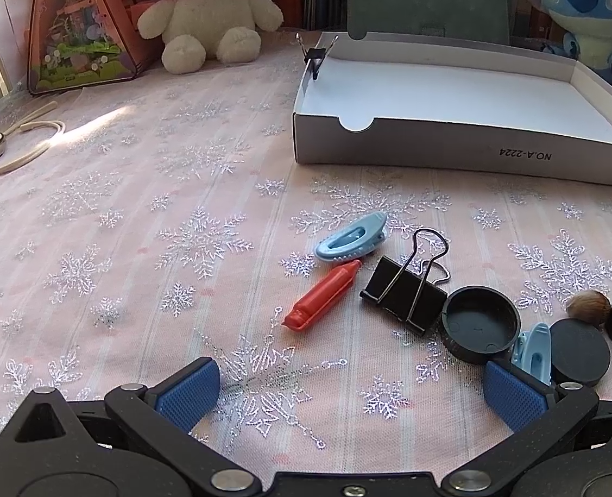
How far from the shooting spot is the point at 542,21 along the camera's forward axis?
1.522ft

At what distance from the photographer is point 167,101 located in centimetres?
35.9

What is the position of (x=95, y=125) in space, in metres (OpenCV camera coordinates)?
(-0.206, -0.119, 0.341)

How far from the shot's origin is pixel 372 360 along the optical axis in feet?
0.515

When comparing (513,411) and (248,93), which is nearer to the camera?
(513,411)

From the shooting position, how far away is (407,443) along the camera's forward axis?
0.130 m

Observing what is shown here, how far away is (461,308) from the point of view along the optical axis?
6.46 inches

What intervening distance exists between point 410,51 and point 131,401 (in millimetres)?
430

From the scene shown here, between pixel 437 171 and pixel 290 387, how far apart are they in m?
0.168

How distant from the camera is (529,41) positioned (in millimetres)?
472

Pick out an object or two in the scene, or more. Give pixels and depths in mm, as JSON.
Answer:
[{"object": "binder clip", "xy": [404, 288], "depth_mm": 167}, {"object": "box", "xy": [486, 153], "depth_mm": 234}]

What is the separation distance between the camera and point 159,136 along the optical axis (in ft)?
0.997

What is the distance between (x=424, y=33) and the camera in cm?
45.3

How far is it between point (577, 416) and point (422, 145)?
0.646ft

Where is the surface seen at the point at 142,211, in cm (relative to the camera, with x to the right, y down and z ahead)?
(-10.0, -2.3, 23.3)

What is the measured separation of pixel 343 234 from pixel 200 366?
0.094 meters

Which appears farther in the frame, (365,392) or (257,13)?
(257,13)

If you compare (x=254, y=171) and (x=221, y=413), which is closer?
(x=221, y=413)
